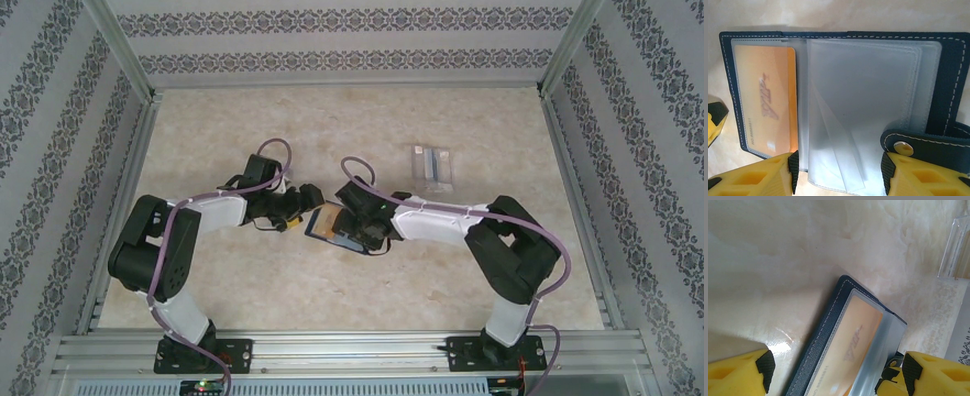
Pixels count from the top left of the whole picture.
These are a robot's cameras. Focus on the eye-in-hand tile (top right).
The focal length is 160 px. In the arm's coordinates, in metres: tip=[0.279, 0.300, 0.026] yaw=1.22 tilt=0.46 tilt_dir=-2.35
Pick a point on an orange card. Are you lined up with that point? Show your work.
Orange card: at (765, 102)
Spot straight below the gripper: (844, 154)
Gap right in the picture ≈ -0.062 m
Gap up in the picture ≈ 0.026 m
Picture right, in the arm's axes = (cos(yaw), sin(yaw)) = (cos(1.22), sin(1.22)) = (0.344, 0.939)
Picture up, in the arm's axes = (-sin(yaw), cos(yaw)) = (-0.939, 0.344)
Move = gap right · picture right + gap up · picture up = -0.062 · (0.344, 0.939) + 0.026 · (-0.939, 0.344) = (-0.046, -0.049) m
Target = tip + move = (0.279, 0.300) + (-0.046, -0.049) = (0.233, 0.251) m
Length of the move = √((-0.046)² + (-0.049)²) = 0.067 m
Lined up (within 0.02 m)? 0.067 ≥ 0.02, so no
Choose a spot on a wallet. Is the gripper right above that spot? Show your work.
Wallet: at (949, 81)
Spot straight below the gripper: (844, 154)
Gap right in the picture ≈ 0.049 m
Gap up in the picture ≈ 0.048 m
Picture right, in the arm's axes = (cos(yaw), sin(yaw)) = (cos(1.22), sin(1.22)) = (0.344, 0.939)
Picture up, in the arm's axes = (-sin(yaw), cos(yaw)) = (-0.939, 0.344)
Move = gap right · picture right + gap up · picture up = 0.049 · (0.344, 0.939) + 0.048 · (-0.939, 0.344) = (-0.028, 0.063) m
Target = tip + move = (0.279, 0.300) + (-0.028, 0.063) = (0.251, 0.363) m
Length of the move = √((-0.028)² + 0.063²) = 0.069 m
Lined up (within 0.02 m)? 0.069 ≥ 0.02, so no
